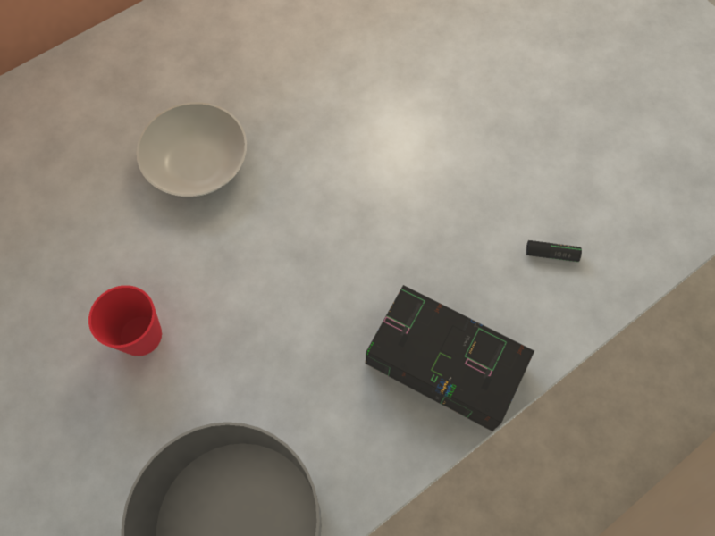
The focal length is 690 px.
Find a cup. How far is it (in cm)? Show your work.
Location: (125, 321)
Endpoints: (92, 305), (161, 331)
Size in the image = sqrt((161 - 92)**2 + (331 - 305)**2) = 74 px
Physical size ~ 8.6 cm
Distance from the camera = focal length * physical size / size in the image = 690 * 8.6 / 74 = 80.2 cm
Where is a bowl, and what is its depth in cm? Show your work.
Location: (191, 149)
Endpoints: (137, 149), (246, 149)
Size in the image = 246 - 137 = 109 px
Physical size ~ 15.0 cm
Distance from the camera = focal length * physical size / size in the image = 690 * 15.0 / 109 = 95.0 cm
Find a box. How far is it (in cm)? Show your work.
Location: (449, 357)
Endpoints: (381, 324), (515, 392)
Size in the image = sqrt((515 - 381)**2 + (392 - 324)**2) = 150 px
Physical size ~ 17.6 cm
Distance from the camera = focal length * physical size / size in the image = 690 * 17.6 / 150 = 81.0 cm
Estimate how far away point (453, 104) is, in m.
1.033
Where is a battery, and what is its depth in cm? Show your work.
Location: (553, 251)
Endpoints: (526, 247), (580, 254)
Size in the image = sqrt((580 - 526)**2 + (254 - 247)**2) = 54 px
Physical size ~ 7.3 cm
Distance from the camera = focal length * physical size / size in the image = 690 * 7.3 / 54 = 93.3 cm
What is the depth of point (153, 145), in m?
0.977
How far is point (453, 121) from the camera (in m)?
1.022
